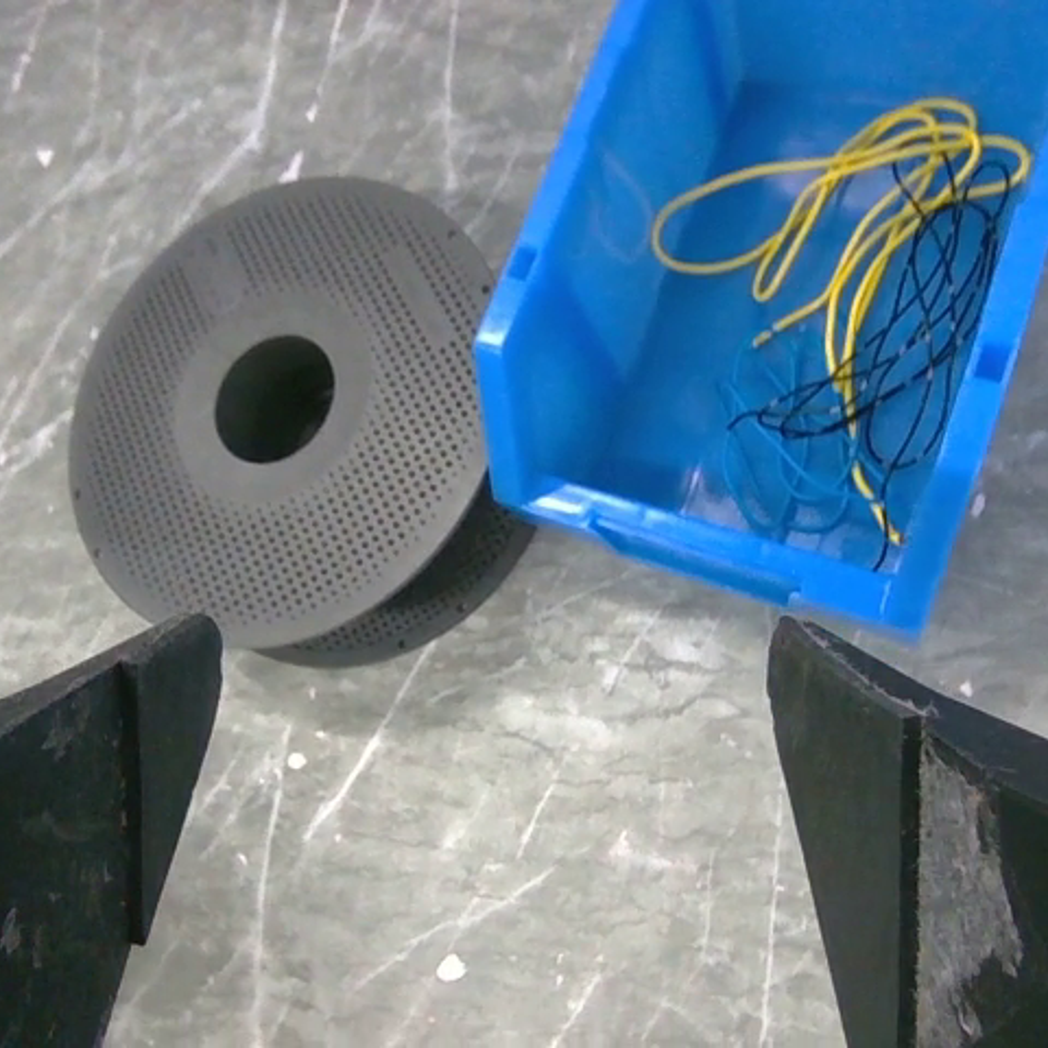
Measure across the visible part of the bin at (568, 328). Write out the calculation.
Real size ≈ 15.0 cm
Edges: (545, 175), (1024, 326)
Size in the image = √((1024 - 545)² + (326 - 175)²) = 502 px
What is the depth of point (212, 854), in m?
0.407
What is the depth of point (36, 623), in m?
0.469
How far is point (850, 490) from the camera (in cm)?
35.7
